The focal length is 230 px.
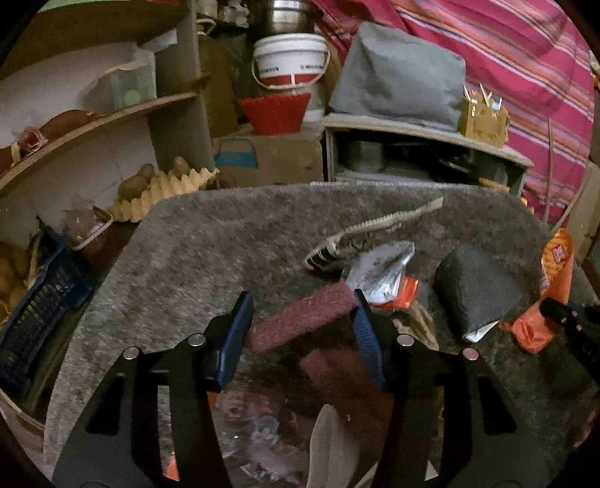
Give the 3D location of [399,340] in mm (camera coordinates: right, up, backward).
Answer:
(36, -36, -72)

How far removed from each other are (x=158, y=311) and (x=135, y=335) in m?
0.036

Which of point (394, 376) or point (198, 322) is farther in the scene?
point (198, 322)

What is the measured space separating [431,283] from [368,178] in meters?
0.630

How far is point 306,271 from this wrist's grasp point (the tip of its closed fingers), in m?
0.100

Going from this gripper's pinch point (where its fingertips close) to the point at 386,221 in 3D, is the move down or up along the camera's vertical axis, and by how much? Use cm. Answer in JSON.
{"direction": "up", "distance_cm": 4.6}

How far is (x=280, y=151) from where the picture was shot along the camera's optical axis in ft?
2.018

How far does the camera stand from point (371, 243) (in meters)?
0.154

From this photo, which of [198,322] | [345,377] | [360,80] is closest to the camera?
[345,377]

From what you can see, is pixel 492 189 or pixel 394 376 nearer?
pixel 394 376

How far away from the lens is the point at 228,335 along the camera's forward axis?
79mm

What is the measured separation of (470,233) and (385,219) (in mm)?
215

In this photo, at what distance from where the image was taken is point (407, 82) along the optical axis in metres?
0.564

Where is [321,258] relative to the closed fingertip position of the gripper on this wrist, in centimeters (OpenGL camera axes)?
(1.7, 2.0, -5.3)

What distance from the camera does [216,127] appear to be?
0.667m

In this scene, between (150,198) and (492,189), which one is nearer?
(492,189)

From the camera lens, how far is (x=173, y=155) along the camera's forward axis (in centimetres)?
68.0

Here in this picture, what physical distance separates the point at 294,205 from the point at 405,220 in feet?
0.621

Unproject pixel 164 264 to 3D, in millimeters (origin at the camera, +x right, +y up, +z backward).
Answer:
(-164, -29, -245)

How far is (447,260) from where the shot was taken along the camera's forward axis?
0.169 m

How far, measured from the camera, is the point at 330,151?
0.703 metres

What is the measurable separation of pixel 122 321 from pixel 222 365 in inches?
7.81

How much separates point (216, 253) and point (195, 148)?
0.546 m

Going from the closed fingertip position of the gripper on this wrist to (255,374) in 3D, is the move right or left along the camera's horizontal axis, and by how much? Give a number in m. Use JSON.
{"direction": "left", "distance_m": 0.032}

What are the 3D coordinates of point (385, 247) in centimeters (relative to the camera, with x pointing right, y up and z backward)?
(7.1, -0.7, -18.5)

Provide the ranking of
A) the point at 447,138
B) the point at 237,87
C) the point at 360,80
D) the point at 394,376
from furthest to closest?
the point at 237,87
the point at 360,80
the point at 447,138
the point at 394,376

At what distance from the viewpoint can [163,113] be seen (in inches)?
23.26
